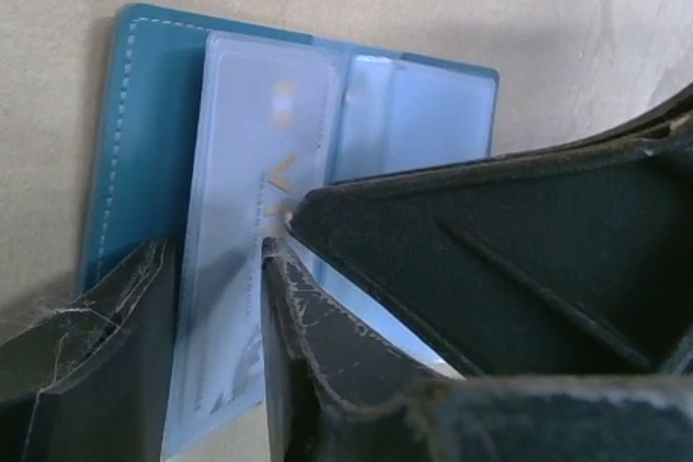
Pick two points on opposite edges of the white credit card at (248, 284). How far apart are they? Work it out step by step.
Real size ~ 10.2 cm
Endpoints: (233, 418), (277, 42)
Size in the image = sqrt((277 - 233)**2 + (418 - 42)**2) = 379 px
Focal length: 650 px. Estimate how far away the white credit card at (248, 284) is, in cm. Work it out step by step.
Distance = focal length * real size / size in the image = 650 * 10.2 / 379 = 17.5 cm
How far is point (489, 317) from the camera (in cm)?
14.0
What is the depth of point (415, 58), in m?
0.21
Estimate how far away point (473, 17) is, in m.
0.23
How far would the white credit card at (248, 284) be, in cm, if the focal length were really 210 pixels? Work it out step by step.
Distance = focal length * real size / size in the image = 210 * 10.2 / 379 = 5.7 cm
